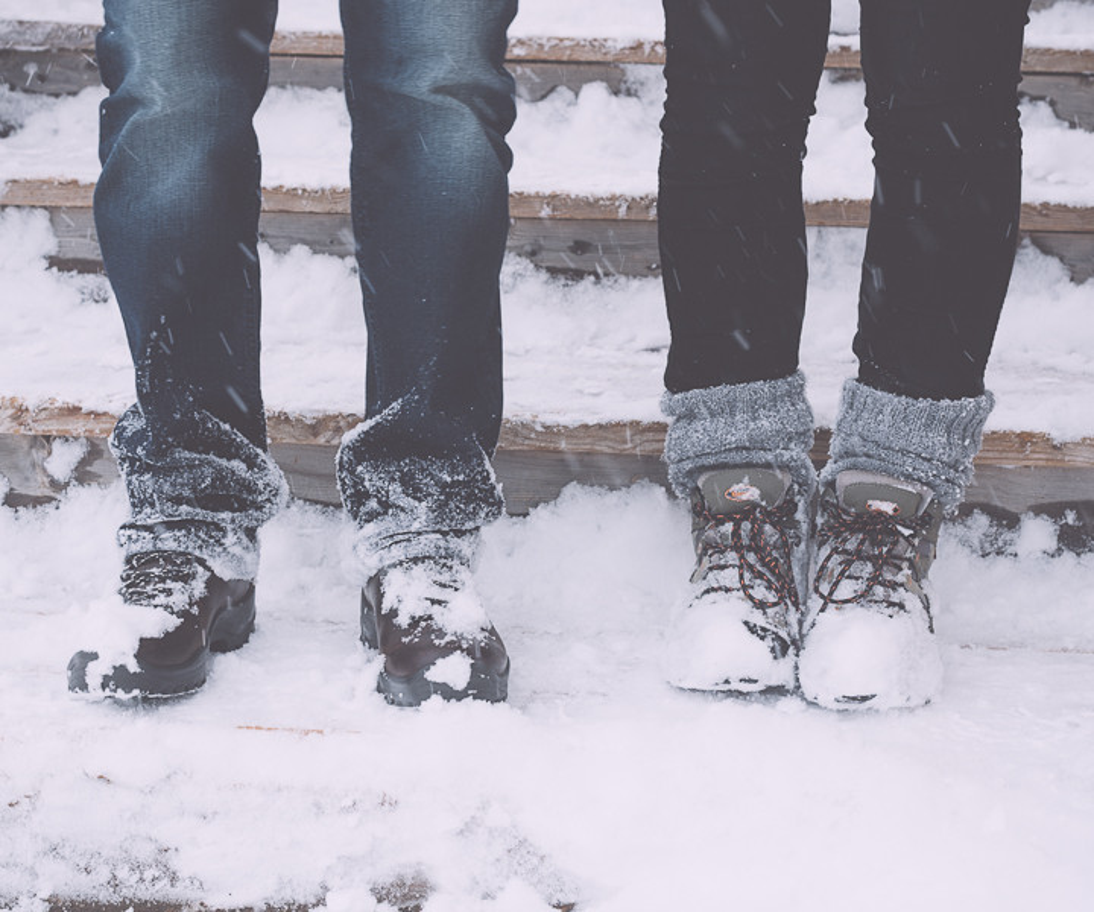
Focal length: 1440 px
[request] Calculate the distance from the boot sole at (170, 675) to the gray wool sock at (909, 438).
[reply] 59.9 cm
[request] Distance of the gray wool sock at (909, 438) from the lens?
[reply] 115.0 cm
[request] The brown leather boot at (186, 640) — how wide is it in reality?
[reply] 9.6 cm
[request] How about the denim jeans cuff at (196, 491), does it exceed 6.1 cm across? (yes/no)
[reply] Yes
[request] How long is the snow clump on boot toe at (869, 660) at its longest point?
[reply] 10.6 cm
[request] How wide is the winter boot at (871, 595), for grasping purposes?
[reply] 9.3 cm
[request] Calculate the distance from the snow clump on boot toe at (869, 660) to the brown leather boot at (186, 640).
[reply] 50.9 cm
